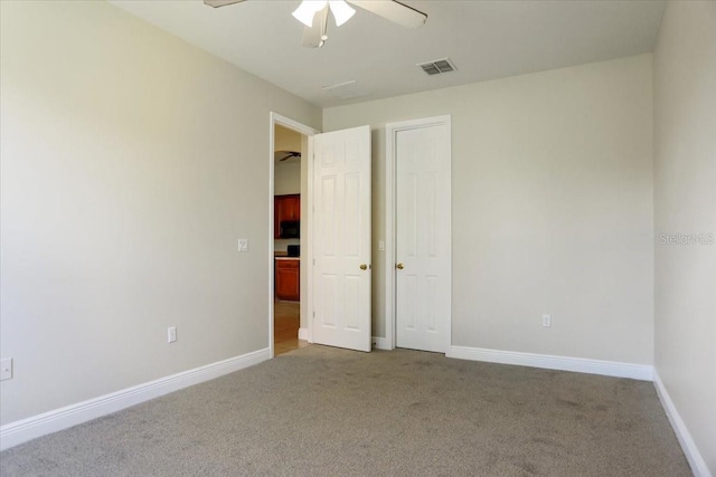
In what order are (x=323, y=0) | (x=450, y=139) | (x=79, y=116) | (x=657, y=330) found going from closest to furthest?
(x=323, y=0) < (x=79, y=116) < (x=657, y=330) < (x=450, y=139)

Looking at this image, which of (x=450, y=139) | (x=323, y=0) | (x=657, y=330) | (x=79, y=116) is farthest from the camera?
(x=450, y=139)

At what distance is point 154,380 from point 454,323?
2699 mm

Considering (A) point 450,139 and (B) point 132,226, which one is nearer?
(B) point 132,226

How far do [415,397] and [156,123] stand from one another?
2775 millimetres

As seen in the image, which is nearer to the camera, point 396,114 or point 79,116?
point 79,116

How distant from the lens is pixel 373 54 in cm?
345

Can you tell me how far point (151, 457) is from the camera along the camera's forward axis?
2.14 meters

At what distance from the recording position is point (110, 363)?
2.72 meters

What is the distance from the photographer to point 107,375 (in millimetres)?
2707

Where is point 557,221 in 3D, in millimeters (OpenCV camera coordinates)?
(1801, -151, 3693)

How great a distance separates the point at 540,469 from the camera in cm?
202

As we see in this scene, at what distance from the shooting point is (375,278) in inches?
179

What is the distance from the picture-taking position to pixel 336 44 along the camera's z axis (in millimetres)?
3268

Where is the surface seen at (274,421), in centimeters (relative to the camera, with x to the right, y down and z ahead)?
(-52, 115, 257)

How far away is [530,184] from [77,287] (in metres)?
3.67

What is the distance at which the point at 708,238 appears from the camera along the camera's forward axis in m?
1.85

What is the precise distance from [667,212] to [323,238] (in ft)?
10.1

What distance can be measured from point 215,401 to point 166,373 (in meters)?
0.48

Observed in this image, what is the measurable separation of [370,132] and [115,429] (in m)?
3.45

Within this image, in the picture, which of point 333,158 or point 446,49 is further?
point 333,158

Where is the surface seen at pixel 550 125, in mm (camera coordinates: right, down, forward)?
(1762, -1032, 3738)

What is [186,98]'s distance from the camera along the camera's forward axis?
326cm
